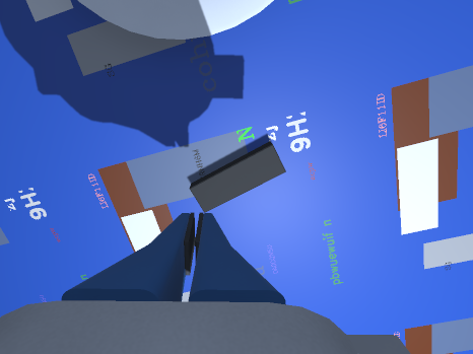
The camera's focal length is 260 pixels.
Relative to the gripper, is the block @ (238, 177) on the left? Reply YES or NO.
NO
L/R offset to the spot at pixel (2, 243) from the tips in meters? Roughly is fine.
0.19 metres to the left
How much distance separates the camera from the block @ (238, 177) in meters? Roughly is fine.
approximately 0.20 metres
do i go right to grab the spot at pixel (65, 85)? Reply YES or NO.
NO
